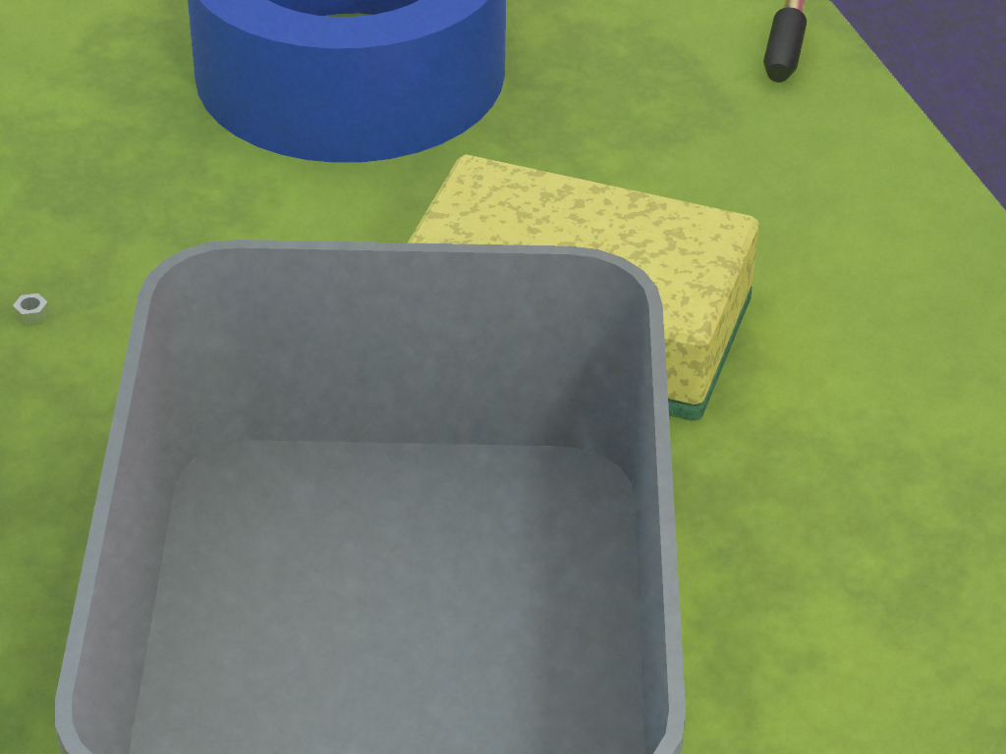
Compute the depth difference, the nut at column 32, row 304 minus the point at column 652, row 488.
a. 28 cm
b. 15 cm
b
Need depth of the plug at column 785, row 40 from the camera.
a. 136 cm
b. 85 cm
b
Depth to the point at column 336, row 480, please.
a. 69 cm
b. 118 cm
c. 200 cm
a
